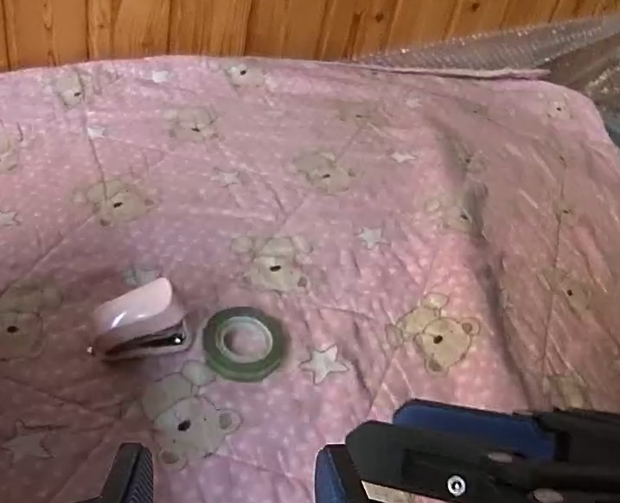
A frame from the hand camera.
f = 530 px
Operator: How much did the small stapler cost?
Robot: I can't tell the stapler's price from this photo.
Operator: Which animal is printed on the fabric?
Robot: Teddy bears
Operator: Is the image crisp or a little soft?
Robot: A little soft
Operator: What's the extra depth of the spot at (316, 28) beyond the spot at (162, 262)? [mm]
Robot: 260 millimetres
